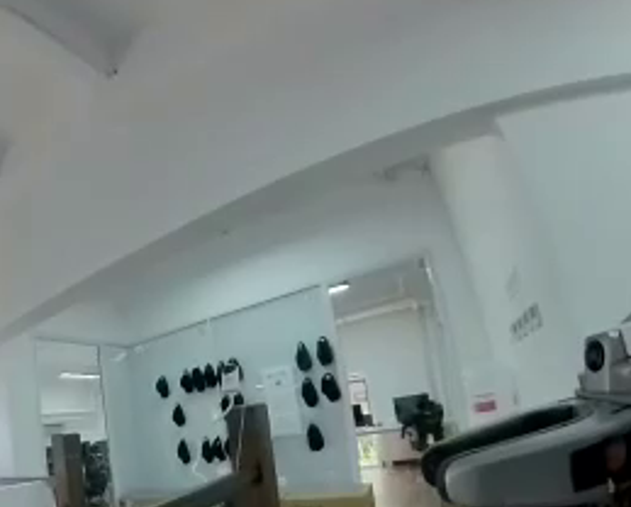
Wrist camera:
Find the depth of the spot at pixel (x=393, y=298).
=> approx. 21 ft
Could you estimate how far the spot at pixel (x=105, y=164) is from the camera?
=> approx. 7 ft
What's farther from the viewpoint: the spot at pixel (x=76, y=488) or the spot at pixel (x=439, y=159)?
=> the spot at pixel (x=439, y=159)
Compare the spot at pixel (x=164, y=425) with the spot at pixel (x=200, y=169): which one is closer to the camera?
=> the spot at pixel (x=200, y=169)
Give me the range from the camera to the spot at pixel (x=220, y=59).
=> approx. 6 ft
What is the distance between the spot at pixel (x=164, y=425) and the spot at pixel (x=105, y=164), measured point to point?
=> approx. 9 ft
